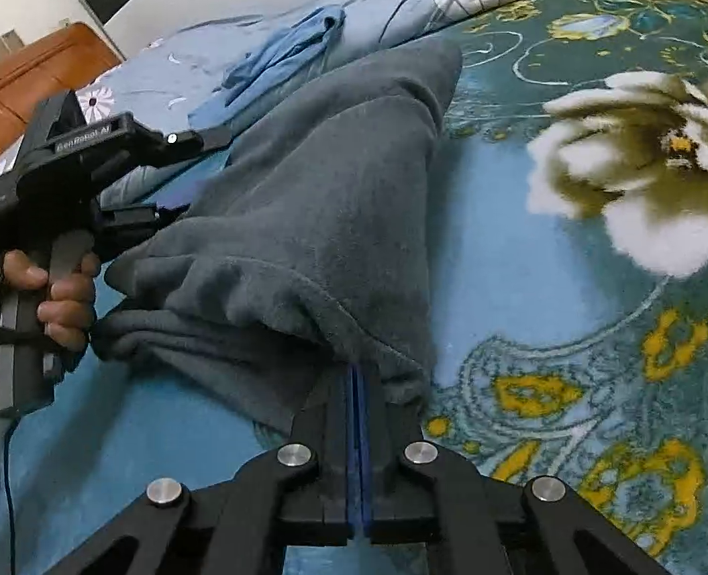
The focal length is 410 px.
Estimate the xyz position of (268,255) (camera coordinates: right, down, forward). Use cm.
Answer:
(-2.9, -1.1, 14.0)

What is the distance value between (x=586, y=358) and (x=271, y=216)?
0.397 feet

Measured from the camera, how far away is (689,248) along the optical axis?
0.369 ft

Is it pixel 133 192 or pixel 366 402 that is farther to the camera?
pixel 133 192

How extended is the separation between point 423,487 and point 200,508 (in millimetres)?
44

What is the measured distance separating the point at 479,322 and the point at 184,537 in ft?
0.395

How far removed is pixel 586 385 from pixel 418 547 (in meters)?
0.072

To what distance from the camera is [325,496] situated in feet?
0.241

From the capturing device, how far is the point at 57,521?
0.632 feet

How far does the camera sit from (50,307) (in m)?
0.183

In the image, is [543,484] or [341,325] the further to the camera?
[341,325]

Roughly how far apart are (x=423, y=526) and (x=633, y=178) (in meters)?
0.160

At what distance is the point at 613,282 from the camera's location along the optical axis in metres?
0.125

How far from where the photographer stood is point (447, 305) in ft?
0.526

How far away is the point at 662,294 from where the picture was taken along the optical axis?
0.366 feet

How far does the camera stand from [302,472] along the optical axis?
7.6 centimetres

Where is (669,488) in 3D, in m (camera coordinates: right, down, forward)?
(0.086, 0.056, 0.078)

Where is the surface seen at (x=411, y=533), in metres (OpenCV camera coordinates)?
(0.011, 0.047, 0.069)

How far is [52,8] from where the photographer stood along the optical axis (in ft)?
3.819

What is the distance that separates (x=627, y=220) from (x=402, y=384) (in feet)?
0.356

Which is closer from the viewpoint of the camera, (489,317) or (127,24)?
(489,317)

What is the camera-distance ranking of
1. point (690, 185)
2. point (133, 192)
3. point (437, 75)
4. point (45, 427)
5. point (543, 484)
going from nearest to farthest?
point (543, 484) → point (690, 185) → point (437, 75) → point (45, 427) → point (133, 192)

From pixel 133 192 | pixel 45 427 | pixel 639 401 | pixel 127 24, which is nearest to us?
pixel 639 401
